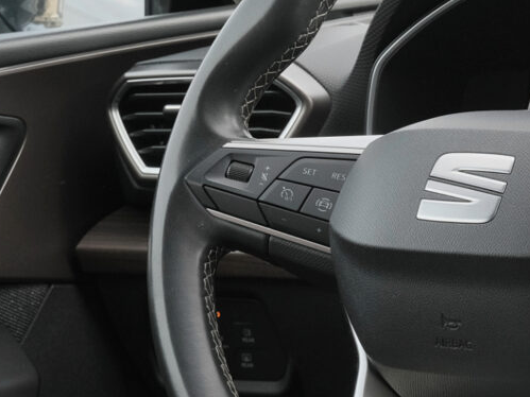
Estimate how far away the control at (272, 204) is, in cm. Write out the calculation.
Edges: (190, 180), (328, 224)
True size ≈ 7.2 cm
Apparent size = sqrt((328 - 190)^2 + (224 - 180)^2) = 145 px
Focal length ≈ 2050 px
Depth = focal length * true size / apparent size = 2050 * 7.2 / 145 = 101.8 cm
